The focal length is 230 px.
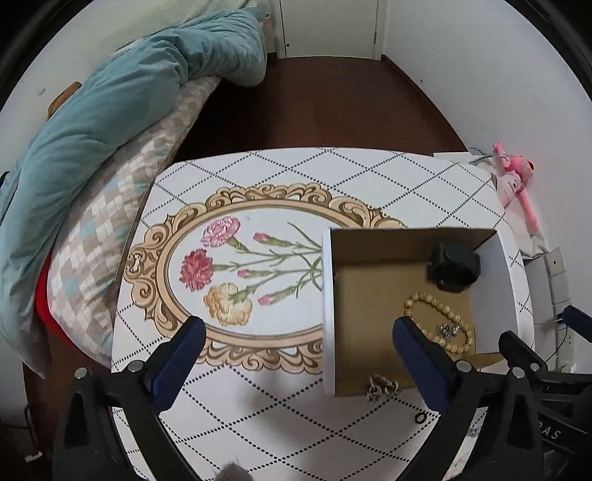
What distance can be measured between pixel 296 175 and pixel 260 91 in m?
1.31

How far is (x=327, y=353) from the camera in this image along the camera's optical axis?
0.13 metres

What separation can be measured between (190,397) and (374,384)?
0.594 feet

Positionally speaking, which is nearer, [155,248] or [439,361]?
[439,361]

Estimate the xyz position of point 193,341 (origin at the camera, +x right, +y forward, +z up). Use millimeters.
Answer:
(-50, 95, -43)

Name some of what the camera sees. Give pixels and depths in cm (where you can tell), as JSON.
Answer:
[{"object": "black band", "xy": [453, 268]}, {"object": "gold chain", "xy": [381, 387]}, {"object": "open cardboard box", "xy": [328, 303], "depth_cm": 14.5}, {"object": "teal duvet", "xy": [110, 110]}, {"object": "wooden bead bracelet", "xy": [433, 302]}]

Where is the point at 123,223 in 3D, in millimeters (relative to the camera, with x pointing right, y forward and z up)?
(-275, 278, 44)

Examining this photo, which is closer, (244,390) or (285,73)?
(244,390)

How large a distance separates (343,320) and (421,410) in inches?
5.18

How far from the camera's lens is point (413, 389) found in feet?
0.56

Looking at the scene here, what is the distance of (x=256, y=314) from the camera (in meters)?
0.21

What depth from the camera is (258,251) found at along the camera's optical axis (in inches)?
9.49

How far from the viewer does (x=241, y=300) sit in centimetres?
22.0

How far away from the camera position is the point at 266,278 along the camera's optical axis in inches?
9.00

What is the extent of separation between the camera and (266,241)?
0.804ft

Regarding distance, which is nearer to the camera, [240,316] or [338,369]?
[338,369]

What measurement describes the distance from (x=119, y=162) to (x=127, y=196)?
9.3 cm

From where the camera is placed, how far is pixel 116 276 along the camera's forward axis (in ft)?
0.86
